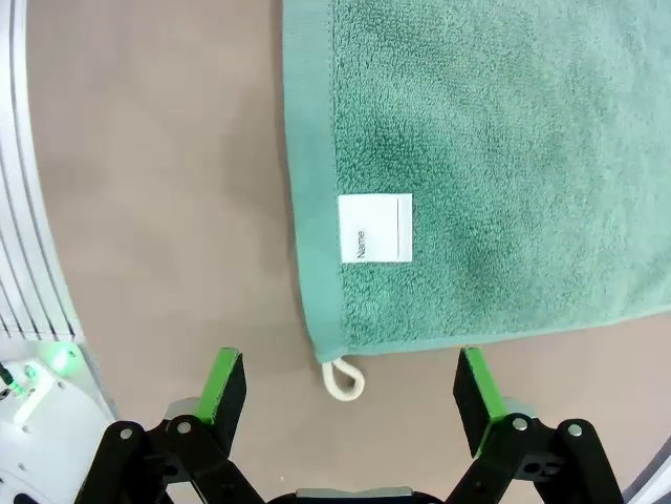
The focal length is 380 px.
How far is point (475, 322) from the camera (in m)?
0.19
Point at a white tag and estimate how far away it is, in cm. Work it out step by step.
Location: (376, 227)
Edges: (339, 229), (411, 227)
Apparent size = sqrt((411 - 339)^2 + (229 - 227)^2) = 72 px
Real size: about 3.1 cm
Distance from the camera = focal length * real size / apparent size = 380 * 3.1 / 72 = 16.4 cm
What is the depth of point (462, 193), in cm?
15.9
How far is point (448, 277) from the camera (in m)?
0.18
